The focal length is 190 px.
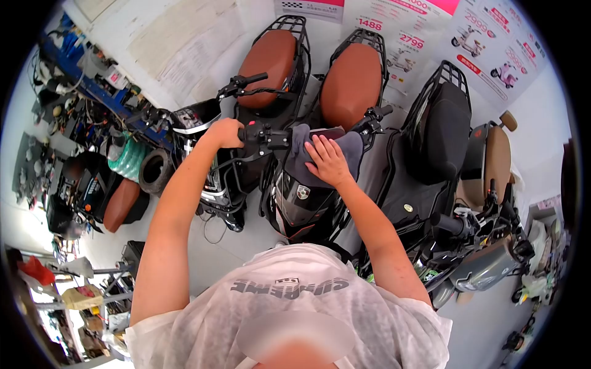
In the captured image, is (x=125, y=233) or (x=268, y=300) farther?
(x=125, y=233)

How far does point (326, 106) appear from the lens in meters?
1.00

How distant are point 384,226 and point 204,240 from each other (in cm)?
164.7

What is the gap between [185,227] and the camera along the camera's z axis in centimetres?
31.6

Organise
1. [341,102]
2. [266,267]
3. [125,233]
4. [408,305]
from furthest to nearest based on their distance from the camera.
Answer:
[125,233] → [341,102] → [266,267] → [408,305]

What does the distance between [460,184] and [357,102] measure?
3.784ft

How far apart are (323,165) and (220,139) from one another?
0.956 feet

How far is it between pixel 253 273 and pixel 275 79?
1.15 meters

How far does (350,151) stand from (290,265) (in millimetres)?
367

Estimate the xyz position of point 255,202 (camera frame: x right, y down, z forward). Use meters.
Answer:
(-0.268, 0.131, 1.541)

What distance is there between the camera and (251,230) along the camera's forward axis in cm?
158.8

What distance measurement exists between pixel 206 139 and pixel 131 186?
1665mm

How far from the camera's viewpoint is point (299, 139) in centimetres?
50.7

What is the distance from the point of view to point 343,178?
1.782ft

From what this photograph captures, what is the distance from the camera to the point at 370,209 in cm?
43.7

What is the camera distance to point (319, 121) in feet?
4.42

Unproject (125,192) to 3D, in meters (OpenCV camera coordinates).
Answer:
(-1.619, 0.053, 1.380)

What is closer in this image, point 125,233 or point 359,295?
point 359,295

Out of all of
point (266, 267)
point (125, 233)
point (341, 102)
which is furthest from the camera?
point (125, 233)

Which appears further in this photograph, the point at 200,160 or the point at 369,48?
the point at 369,48

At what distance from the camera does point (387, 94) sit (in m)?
1.62

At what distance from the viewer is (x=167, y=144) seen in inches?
48.99

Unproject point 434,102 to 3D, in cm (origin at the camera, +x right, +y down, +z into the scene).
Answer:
(91.1, -52.5, 82.9)
